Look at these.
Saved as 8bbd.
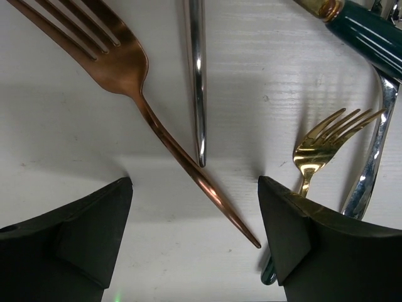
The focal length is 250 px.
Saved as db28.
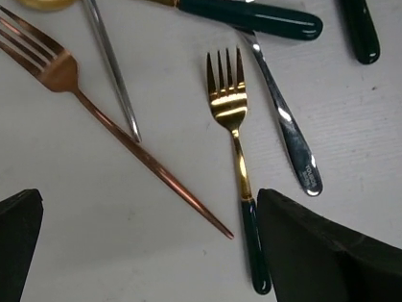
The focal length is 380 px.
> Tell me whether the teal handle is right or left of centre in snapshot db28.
Right.
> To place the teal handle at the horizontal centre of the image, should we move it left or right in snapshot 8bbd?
Left.
